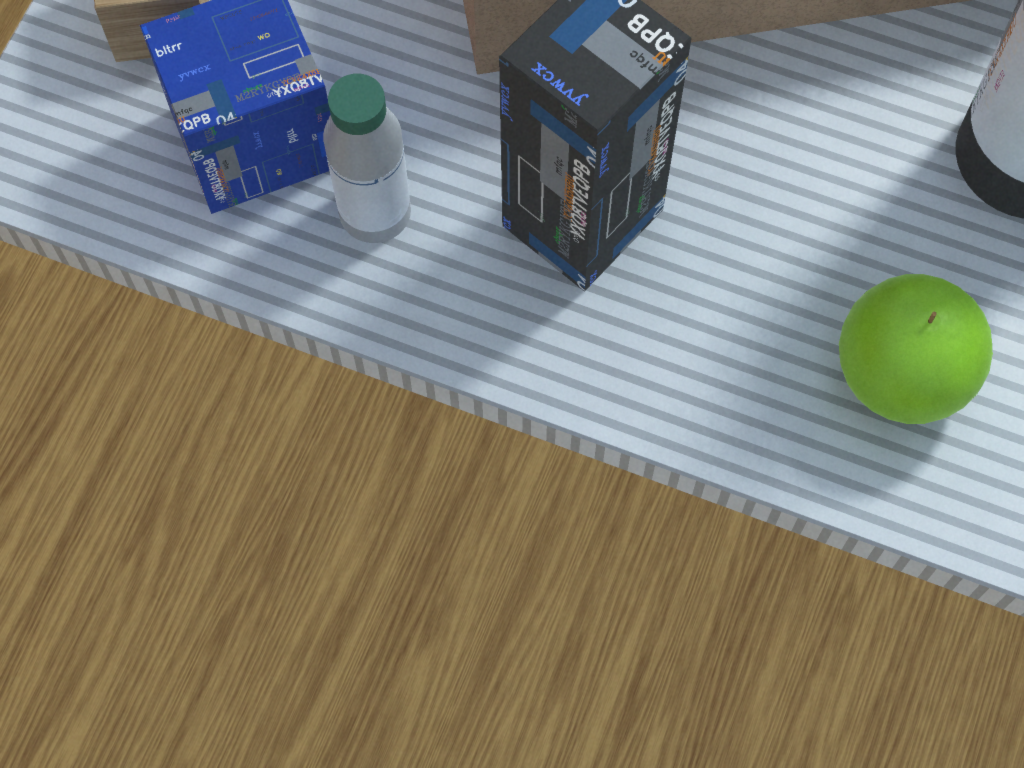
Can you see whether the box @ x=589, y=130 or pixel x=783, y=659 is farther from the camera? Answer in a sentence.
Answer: My answer is pixel x=783, y=659.
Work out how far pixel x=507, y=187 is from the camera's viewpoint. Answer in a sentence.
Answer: The camera is 1000 mm from pixel x=507, y=187.
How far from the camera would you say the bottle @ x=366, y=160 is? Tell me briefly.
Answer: 960 mm.
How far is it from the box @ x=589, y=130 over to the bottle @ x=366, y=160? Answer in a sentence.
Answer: The distance is about 149 mm.
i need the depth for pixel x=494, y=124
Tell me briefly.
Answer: 1078 mm.
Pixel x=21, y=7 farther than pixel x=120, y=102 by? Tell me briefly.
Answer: Just about 986 mm.
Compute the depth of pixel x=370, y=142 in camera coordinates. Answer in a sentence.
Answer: Pixel x=370, y=142 sits about 951 mm away.
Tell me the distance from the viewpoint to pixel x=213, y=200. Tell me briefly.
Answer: Somewhere near 1043 mm.
